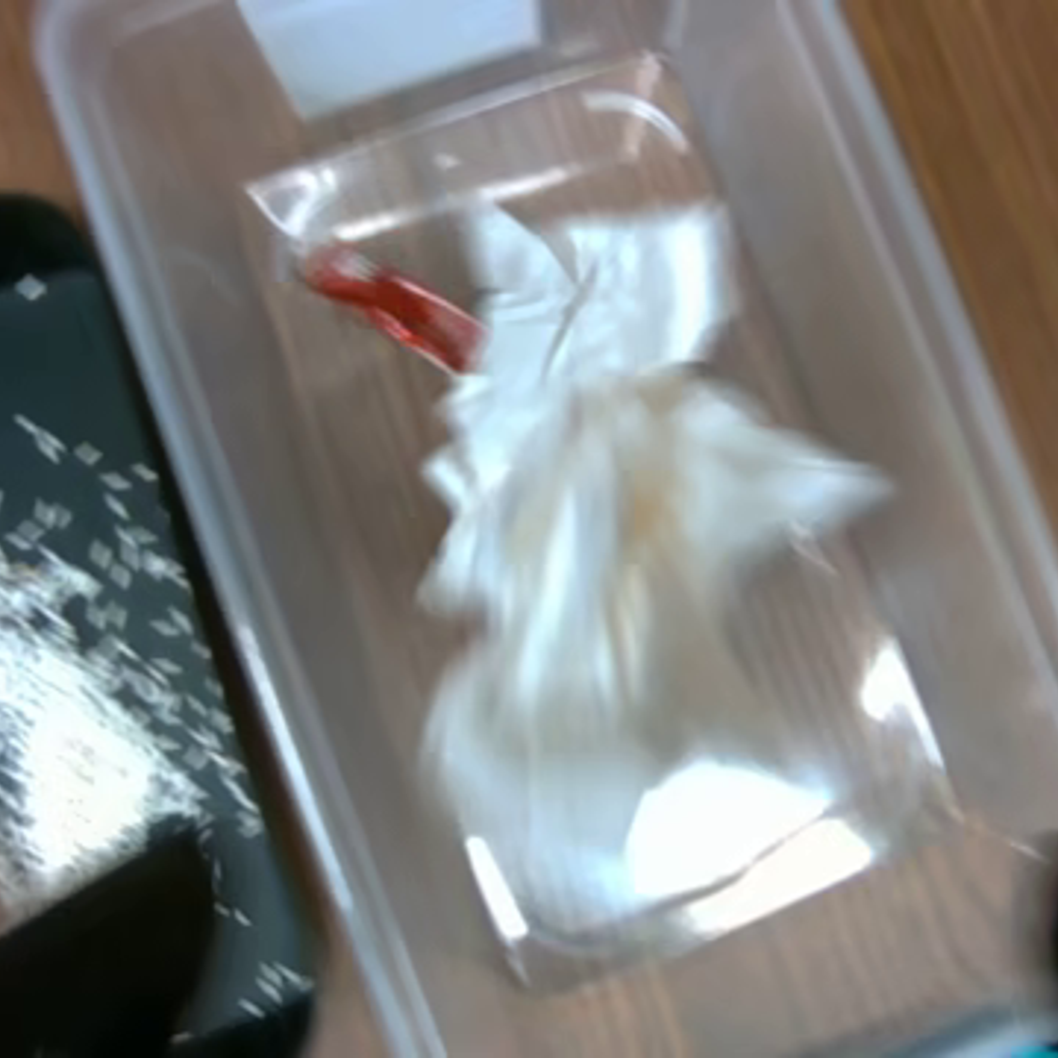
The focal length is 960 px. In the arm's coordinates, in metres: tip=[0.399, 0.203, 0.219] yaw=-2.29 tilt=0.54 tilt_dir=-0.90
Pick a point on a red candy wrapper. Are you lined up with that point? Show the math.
Red candy wrapper: pixel (421, 321)
Spot straight below the gripper: (567, 691)
Error right in the image: about -0.049 m
Error up in the image: about 0.119 m
Image right, in the arm's axes = (cos(yaw), sin(yaw)) = (cos(-2.29), sin(-2.29)) = (-0.659, -0.752)
Image up, in the arm's axes = (-sin(yaw), cos(yaw)) = (0.752, -0.659)
Move = error right * image right + error up * image up = -0.049 * (-0.659, -0.752) + 0.119 * (0.752, -0.659) = (0.122, -0.042) m
New position = tip + move = (0.399, 0.203) + (0.122, -0.042) = (0.521, 0.161) m
Distance to move = sqrt(0.122^2 + (-0.042)^2) = 0.129 m
Lined up (within 0.02 m)? 0.129 >= 0.02, so no
